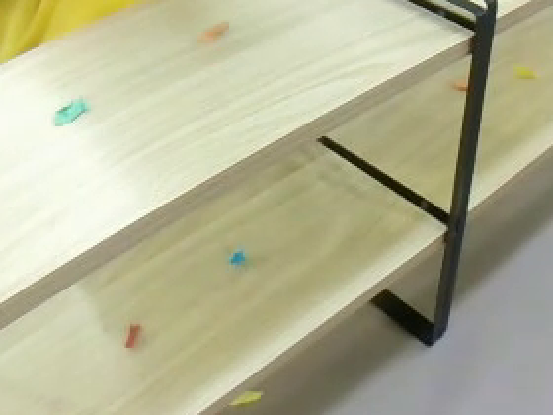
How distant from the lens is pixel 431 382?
635 millimetres

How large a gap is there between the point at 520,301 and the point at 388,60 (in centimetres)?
37.5

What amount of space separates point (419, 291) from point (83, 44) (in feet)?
1.384

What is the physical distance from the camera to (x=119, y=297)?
527 millimetres

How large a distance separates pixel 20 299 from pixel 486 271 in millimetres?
542

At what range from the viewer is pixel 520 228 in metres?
0.769

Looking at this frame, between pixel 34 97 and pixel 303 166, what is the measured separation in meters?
0.287

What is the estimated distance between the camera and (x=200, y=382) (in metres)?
0.471

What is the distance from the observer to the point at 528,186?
0.814 meters

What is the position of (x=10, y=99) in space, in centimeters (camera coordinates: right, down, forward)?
(-15.1, -6.4, 39.0)

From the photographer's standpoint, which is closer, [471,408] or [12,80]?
[12,80]

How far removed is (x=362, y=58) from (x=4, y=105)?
210 mm

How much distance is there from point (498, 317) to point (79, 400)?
421 millimetres

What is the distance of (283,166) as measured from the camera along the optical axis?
628mm

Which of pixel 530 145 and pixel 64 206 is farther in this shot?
pixel 530 145

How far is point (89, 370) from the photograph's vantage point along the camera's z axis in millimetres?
480

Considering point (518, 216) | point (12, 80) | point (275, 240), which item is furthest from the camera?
point (518, 216)

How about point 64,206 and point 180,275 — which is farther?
point 180,275

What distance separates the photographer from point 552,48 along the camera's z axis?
30.65 inches

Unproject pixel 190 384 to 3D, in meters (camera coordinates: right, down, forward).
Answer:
(-0.058, 0.118, 0.469)

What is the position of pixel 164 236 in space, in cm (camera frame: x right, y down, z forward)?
(-9.0, 2.2, 57.2)

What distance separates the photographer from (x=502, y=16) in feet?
1.513

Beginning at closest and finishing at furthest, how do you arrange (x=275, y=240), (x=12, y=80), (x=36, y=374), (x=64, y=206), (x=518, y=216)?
(x=64, y=206) < (x=12, y=80) < (x=36, y=374) < (x=275, y=240) < (x=518, y=216)
